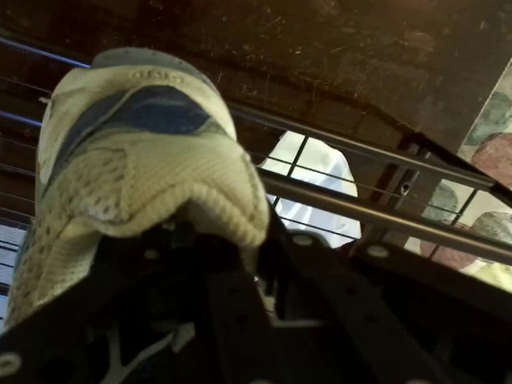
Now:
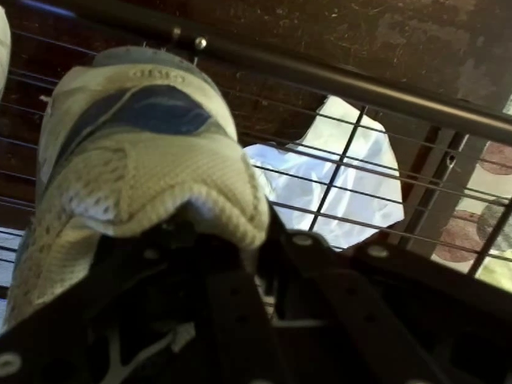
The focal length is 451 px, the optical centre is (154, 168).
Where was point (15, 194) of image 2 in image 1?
[9, 195]
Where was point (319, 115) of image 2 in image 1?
[279, 143]
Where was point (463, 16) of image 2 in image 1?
[422, 57]
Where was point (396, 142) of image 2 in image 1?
[356, 168]
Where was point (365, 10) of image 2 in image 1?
[328, 49]
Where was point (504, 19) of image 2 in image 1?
[462, 61]
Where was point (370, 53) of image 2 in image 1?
[332, 87]
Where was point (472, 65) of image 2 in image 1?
[431, 102]
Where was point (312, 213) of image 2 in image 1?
hidden
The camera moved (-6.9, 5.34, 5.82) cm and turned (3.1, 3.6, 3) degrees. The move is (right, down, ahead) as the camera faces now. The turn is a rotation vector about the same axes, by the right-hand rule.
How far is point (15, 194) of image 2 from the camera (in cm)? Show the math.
In image 1: (9, 195)
Lens distortion: small
Corrected for the turn = (9, 195) rotated by (-3.1, -3.6, -3) degrees = (-21, 229)
Shift in x = -21 − 15 = -36 px
Pixels from centre = -21 − 154 = -175 px
Depth = (focal length × move right − pixels from centre × move ahead) / shift = (451 × (-6.9) − (-175) × 5.82) / (-36) = (-3111.9 − (-1018.5)) / (-36) = -2093.4 / (-36) = 58.2 cm
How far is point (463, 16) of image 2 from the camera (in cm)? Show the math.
In image 1: (422, 57)
Lens distortion: small
Corrected for the turn = (422, 57) rotated by (-3.1, -3.6, -3) degrees = (377, 73)
Shift in x = 377 − 463 = -86 px
Pixels from centre = 377 − 154 = 223 px
Depth = (focal length × move right − pixels from centre × move ahead) / shift = (451 × (-6.9) − 223 × 5.82) / (-86) = (-3111.9 − 1297.86) / (-86) = -4409.76 / (-86) = 51.3 cm
